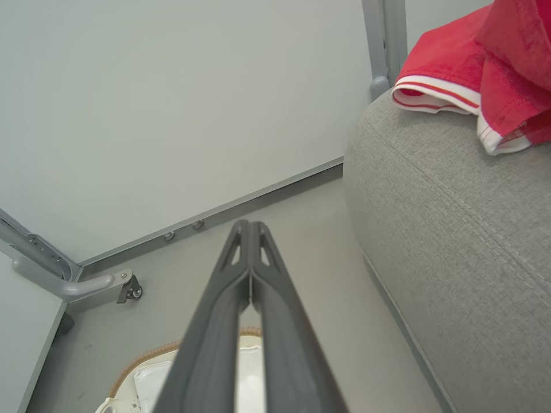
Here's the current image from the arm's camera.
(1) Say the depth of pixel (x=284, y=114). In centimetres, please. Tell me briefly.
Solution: From the lens, pixel (x=284, y=114) is about 63.2 centimetres away.
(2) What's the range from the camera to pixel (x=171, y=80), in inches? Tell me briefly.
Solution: From where the picture was taken, pixel (x=171, y=80) is about 21.2 inches away.
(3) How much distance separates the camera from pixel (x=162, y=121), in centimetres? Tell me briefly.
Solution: The camera is separated from pixel (x=162, y=121) by 58.5 centimetres.
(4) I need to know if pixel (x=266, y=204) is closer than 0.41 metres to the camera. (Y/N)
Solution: N
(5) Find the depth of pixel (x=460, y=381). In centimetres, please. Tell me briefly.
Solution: From where the picture was taken, pixel (x=460, y=381) is about 26.1 centimetres away.
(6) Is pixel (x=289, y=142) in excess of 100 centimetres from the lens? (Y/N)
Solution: N
